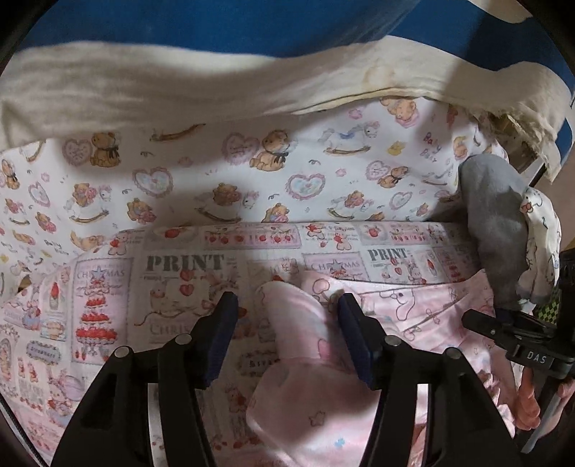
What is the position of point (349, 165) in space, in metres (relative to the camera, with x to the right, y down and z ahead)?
(0.055, -0.063, 0.180)

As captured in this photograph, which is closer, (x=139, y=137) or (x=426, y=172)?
(x=139, y=137)

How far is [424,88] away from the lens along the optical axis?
10.7 cm

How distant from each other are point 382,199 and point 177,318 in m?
0.224

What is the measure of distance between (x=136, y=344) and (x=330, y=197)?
197mm

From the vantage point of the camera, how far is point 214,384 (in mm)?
93

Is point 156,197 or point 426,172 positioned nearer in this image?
point 156,197

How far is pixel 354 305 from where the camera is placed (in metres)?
0.106

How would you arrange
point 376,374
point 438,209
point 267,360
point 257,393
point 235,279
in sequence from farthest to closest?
point 438,209
point 235,279
point 267,360
point 257,393
point 376,374

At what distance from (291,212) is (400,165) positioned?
4.59 inches

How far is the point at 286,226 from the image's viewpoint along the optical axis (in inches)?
6.82

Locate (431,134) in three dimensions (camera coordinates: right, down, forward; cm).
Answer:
(12.9, -9.2, 15.0)

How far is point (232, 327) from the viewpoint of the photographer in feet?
0.332

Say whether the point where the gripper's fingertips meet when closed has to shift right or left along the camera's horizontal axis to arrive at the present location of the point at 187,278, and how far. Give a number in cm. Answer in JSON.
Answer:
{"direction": "left", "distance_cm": 6.0}

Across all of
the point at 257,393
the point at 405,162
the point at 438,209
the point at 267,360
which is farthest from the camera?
the point at 438,209

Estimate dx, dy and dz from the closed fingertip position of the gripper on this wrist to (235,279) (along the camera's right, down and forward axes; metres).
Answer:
(-0.031, -0.009, 0.004)

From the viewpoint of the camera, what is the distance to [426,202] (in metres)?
0.254

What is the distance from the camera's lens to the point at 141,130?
107 mm

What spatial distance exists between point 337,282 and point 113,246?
15.8 cm

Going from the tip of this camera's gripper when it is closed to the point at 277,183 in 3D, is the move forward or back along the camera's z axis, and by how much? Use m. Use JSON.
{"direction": "forward", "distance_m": 0.048}

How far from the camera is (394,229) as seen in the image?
0.707ft

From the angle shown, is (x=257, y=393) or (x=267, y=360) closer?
(x=257, y=393)

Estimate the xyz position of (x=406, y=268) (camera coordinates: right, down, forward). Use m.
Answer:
(0.114, 0.029, 0.186)

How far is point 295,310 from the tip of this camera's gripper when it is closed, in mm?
16

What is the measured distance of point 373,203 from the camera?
228 mm

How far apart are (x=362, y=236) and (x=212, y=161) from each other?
141mm

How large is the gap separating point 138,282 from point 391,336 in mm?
139
